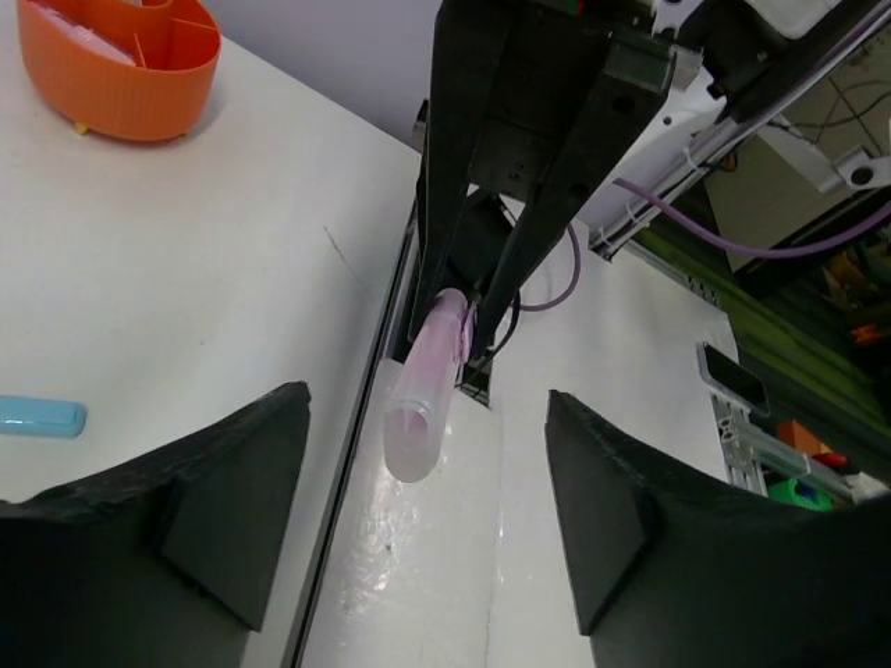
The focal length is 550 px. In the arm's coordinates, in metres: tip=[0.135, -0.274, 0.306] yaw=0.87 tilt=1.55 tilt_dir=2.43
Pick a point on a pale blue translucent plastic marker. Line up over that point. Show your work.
Pale blue translucent plastic marker: pixel (25, 416)
Spot straight below the gripper: (423, 400)
Offset right in the image ≈ -0.142 m
Offset up in the image ≈ 0.089 m (measured parallel to the ground, though from here the point appears below the landing spot)
Image right, in the arm's axes = (cos(yaw), sin(yaw)) = (cos(0.87), sin(0.87)) = (0.645, 0.764)
Image up, in the arm's axes = (-sin(yaw), cos(yaw)) = (-0.764, 0.645)
Move = offset right · image right + offset up · image up = -0.142 · (0.645, 0.764) + 0.089 · (-0.764, 0.645) = (-0.160, -0.051) m
Target = tip + move = (0.135, -0.274) + (-0.160, -0.051) = (-0.025, -0.325) m
Length of the move = √((-0.160)² + (-0.051)²) = 0.168 m
Lined up already (within 0.02 m)? 0.168 ≥ 0.02, so no
